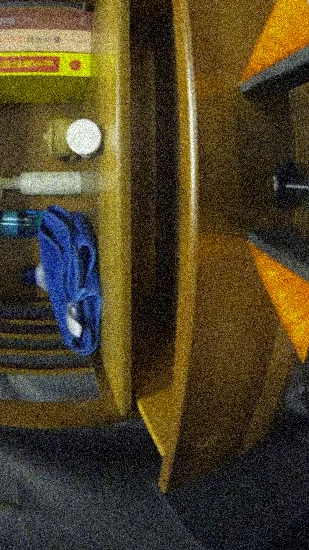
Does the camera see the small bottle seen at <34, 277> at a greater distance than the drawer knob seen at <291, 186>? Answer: Yes.
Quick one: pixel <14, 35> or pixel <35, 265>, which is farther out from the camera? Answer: Pixel <35, 265>.
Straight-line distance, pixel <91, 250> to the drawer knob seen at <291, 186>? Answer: 27.9 cm.
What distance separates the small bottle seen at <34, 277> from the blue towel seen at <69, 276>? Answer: 24.3 cm.
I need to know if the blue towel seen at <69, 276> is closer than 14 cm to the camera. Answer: No.
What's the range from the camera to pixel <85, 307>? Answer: 37.3 cm.
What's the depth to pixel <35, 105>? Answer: 46.0 cm.
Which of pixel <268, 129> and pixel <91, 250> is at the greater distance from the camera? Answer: Pixel <91, 250>.
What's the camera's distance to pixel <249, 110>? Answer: 13.1 cm.
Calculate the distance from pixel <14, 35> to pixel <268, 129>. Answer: 43.4 cm.
